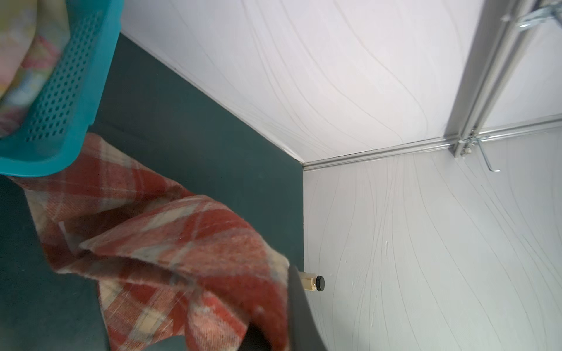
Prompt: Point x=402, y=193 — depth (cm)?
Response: Point x=402, y=193 sits about 70.8 cm away.

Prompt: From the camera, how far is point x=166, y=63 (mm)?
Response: Looks like 417 mm.

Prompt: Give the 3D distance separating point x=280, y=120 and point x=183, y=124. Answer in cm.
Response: I get 28.8 cm.

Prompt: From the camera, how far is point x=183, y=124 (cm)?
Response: 43.1 cm or so.

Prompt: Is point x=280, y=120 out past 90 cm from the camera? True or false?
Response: false

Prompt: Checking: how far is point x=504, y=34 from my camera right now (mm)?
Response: It's roughly 299 mm from the lens.

